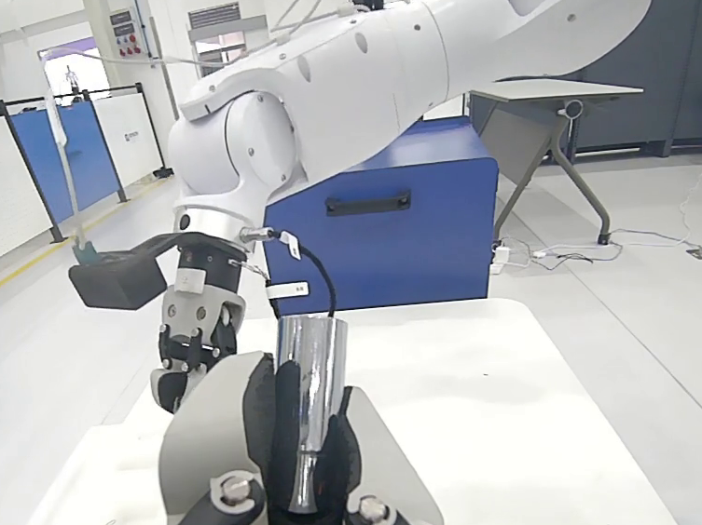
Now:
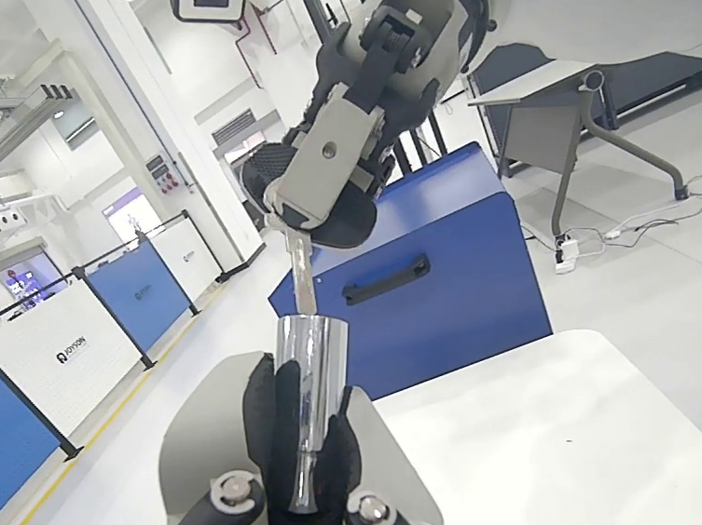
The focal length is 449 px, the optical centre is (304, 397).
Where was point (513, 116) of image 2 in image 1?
[493, 115]
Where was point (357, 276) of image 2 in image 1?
[343, 192]
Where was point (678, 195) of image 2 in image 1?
[600, 240]
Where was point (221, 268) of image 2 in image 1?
[163, 162]
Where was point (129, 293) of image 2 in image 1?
[53, 152]
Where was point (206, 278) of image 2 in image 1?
[144, 167]
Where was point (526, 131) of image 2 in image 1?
[500, 133]
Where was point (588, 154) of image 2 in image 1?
[541, 178]
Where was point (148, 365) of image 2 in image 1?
[57, 238]
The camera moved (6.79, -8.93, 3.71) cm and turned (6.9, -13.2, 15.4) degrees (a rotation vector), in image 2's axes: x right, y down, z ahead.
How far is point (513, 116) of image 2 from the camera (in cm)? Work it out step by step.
Match in image 1: (493, 115)
Lens distortion: too large to triangulate
Depth ≈ 278.2 cm
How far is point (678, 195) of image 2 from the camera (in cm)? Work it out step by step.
Match in image 1: (600, 240)
Lens distortion: too large to triangulate
Depth ≈ 203.2 cm
